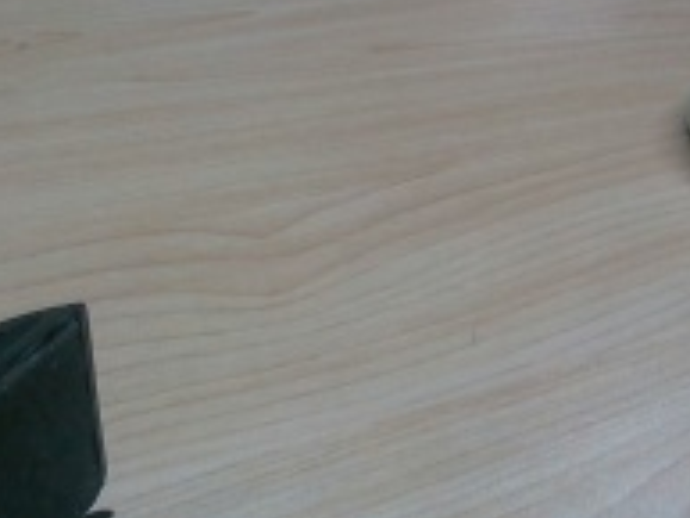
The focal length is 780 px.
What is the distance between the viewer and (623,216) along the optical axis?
0.220 m

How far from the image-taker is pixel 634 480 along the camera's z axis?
14.7cm

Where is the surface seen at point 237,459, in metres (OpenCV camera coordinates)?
(-0.021, 0.040, 0.155)

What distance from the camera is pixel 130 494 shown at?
148 millimetres

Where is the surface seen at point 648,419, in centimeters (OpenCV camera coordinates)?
(6.5, 3.4, 16.0)

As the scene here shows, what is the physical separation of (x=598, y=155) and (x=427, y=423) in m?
0.128

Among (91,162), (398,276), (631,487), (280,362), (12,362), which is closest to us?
(12,362)

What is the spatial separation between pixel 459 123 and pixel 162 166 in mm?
99

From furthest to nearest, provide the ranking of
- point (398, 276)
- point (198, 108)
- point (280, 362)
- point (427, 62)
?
1. point (427, 62)
2. point (198, 108)
3. point (398, 276)
4. point (280, 362)

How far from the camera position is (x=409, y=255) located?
0.680ft

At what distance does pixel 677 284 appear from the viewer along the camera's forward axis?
0.195 m

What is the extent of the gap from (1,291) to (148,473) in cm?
7.5

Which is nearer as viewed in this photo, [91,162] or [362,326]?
[362,326]

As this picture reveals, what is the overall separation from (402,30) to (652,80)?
0.106 meters

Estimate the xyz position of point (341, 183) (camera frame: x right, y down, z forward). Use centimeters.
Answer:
(-0.1, -2.2, 23.8)

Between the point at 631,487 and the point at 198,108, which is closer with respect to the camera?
the point at 631,487

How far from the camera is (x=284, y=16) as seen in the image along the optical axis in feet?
1.160

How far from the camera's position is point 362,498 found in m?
0.146

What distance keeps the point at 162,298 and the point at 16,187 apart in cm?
7.6

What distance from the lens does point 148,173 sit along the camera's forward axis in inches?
9.66

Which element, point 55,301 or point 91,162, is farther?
point 91,162

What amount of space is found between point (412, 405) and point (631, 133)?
0.144 metres

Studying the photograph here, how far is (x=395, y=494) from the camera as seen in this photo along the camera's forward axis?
0.147 metres
